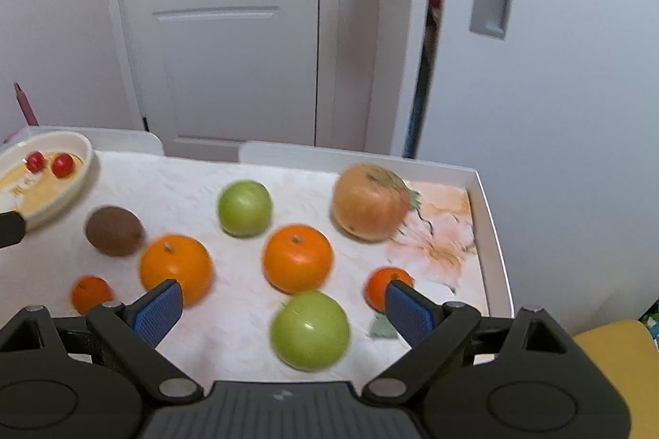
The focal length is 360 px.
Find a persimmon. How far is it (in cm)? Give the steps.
Position in the image: (298, 261)
Opposite edges: (281, 290), (313, 228)
Size in the image = sqrt((313 - 281)**2 + (290 - 228)**2) = 70 px
Actual size ~ 5.6 cm
Depth = focal length * actual size / size in the image = 360 * 5.6 / 70 = 28.8 cm
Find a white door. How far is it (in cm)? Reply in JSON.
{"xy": [228, 26], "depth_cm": 114.3}
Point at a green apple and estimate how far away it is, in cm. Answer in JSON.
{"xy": [308, 331], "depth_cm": 21.6}
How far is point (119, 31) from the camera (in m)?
1.205
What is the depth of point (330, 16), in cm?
104.5
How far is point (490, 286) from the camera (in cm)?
26.6
